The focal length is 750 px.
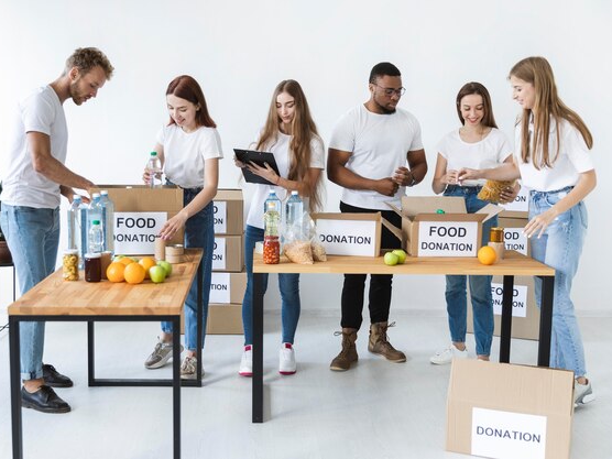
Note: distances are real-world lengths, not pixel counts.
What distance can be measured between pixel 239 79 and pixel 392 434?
2705 mm

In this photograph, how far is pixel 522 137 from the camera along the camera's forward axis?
3.18 meters

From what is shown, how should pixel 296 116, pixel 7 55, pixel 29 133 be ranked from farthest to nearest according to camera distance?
pixel 7 55 > pixel 296 116 > pixel 29 133

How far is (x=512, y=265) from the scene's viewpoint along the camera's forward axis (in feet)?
10.1

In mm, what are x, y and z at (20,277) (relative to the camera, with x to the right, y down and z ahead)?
(-1206, 204, 3137)

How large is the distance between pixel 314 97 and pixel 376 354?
1801 mm

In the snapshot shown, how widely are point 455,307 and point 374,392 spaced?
700mm

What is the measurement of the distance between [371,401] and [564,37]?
9.64 feet

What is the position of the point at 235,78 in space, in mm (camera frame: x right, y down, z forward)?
(-467, -993, 4915)

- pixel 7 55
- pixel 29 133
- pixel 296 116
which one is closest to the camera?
pixel 29 133

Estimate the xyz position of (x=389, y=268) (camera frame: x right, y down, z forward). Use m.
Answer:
(0.33, 0.15, 3.01)

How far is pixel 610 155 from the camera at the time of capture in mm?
5128

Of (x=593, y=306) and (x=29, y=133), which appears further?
(x=593, y=306)

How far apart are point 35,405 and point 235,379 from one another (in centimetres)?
96

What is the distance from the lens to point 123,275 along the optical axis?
269 cm

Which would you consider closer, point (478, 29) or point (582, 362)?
point (582, 362)

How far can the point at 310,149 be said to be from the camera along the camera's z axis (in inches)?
142

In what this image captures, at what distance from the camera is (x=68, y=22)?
15.7 feet

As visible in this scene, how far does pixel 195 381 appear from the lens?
11.9 feet

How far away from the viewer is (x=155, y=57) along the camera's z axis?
4.86m

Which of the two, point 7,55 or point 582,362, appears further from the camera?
point 7,55

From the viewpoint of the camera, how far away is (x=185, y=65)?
4.88 metres

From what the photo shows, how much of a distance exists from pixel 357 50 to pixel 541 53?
1.23 metres
